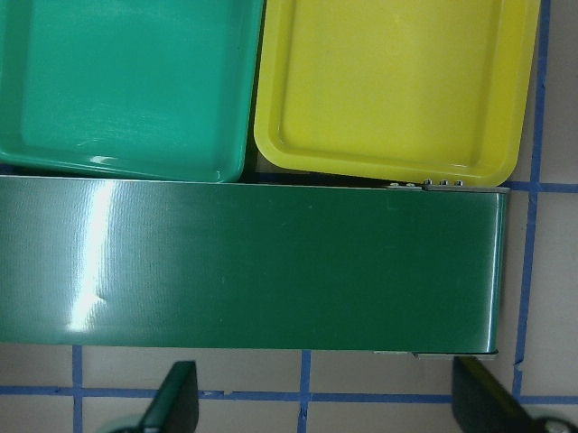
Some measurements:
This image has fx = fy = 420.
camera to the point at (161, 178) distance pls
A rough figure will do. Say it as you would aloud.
forty-two centimetres
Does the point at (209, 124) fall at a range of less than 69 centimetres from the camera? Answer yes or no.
yes
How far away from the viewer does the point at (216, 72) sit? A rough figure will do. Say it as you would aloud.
forty-three centimetres
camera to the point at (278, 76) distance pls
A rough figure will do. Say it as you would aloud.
forty-two centimetres
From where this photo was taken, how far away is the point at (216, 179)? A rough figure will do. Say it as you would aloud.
forty-two centimetres
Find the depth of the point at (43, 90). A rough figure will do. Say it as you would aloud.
forty-two centimetres
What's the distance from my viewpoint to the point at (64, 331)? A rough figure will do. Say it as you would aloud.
thirty-seven centimetres
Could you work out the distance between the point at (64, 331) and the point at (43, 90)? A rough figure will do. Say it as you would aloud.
twenty-four centimetres
